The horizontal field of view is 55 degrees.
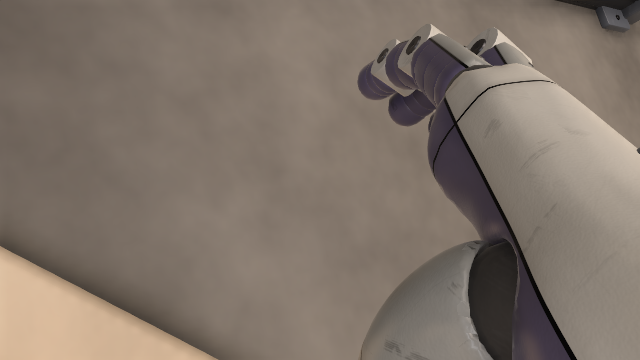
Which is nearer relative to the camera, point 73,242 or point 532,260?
point 532,260

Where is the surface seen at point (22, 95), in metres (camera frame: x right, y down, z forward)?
(-0.166, -0.047, 0.342)

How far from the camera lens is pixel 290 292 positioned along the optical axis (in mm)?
398

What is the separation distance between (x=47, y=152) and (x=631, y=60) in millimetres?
772

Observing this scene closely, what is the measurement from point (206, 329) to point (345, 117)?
0.204 meters

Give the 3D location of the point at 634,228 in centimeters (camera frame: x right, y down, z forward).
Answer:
(4.2, 0.6, 8.1)

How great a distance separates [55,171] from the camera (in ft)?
1.109

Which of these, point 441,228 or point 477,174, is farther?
point 441,228

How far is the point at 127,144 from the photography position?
36.8 centimetres

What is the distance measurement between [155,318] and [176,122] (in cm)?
12.5

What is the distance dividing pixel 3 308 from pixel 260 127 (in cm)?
20.5

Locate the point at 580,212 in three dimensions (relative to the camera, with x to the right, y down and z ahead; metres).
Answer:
(0.038, 0.005, 0.088)

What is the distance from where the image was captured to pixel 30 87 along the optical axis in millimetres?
346

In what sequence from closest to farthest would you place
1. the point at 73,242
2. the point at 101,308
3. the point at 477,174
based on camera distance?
the point at 477,174 → the point at 101,308 → the point at 73,242

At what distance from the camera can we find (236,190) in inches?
15.79

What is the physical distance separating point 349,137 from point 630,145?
0.371 metres

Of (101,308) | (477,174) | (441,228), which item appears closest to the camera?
(477,174)

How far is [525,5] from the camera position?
71.4 cm

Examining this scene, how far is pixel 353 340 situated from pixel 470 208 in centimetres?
31.6

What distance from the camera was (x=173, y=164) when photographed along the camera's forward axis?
38.1cm

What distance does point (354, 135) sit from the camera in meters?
0.481

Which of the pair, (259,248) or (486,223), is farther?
(259,248)

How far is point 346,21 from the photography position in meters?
0.522
